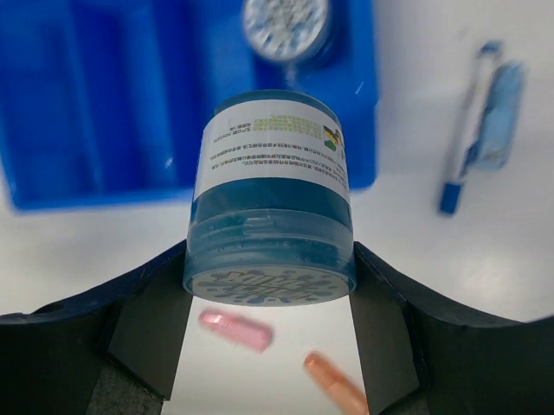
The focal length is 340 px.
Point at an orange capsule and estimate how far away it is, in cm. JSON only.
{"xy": [351, 399], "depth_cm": 36.4}
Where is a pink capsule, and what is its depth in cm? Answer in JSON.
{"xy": [247, 332], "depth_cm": 38.0}
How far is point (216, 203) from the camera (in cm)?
11.0
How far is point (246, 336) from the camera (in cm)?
38.0
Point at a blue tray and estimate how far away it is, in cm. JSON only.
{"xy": [114, 84], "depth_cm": 34.9}
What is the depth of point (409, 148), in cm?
30.5
